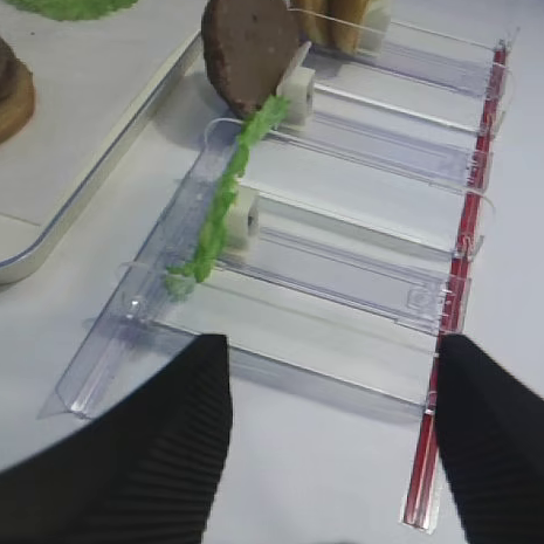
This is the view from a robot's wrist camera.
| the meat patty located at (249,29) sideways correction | Left: 5.3 centimeters. |
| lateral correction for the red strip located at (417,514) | Right: 3.8 centimeters. |
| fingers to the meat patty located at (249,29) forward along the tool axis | 28.0 centimeters. |
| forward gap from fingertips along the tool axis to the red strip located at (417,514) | 9.8 centimeters. |
